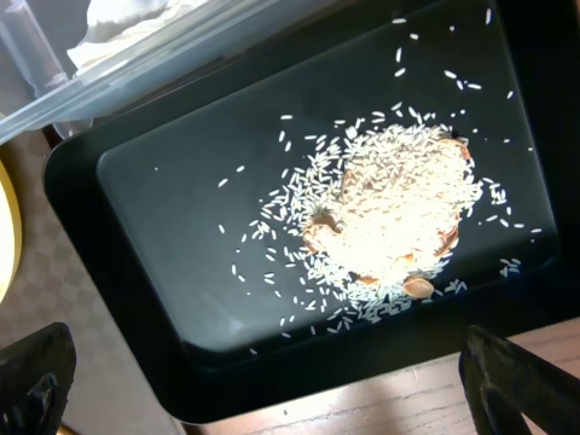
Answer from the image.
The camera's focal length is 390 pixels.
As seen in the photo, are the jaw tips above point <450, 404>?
Yes.
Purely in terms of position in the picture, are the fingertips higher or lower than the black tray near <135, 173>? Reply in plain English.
In the picture, the fingertips appear lower than the black tray near <135, 173>.
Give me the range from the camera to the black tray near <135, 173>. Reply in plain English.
I'd say 0.247 m.
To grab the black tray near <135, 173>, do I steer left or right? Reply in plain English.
Pretty sure it's left.
